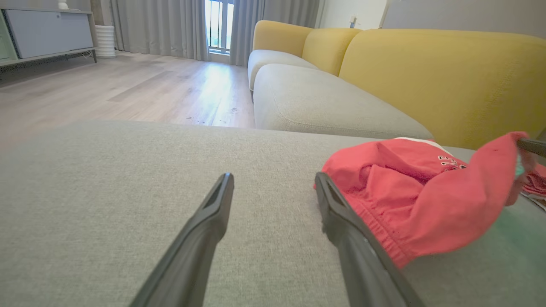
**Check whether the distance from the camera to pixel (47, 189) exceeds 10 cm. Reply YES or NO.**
YES

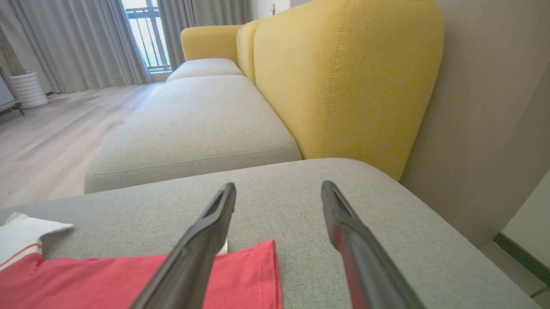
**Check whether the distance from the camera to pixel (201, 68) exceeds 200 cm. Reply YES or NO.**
NO

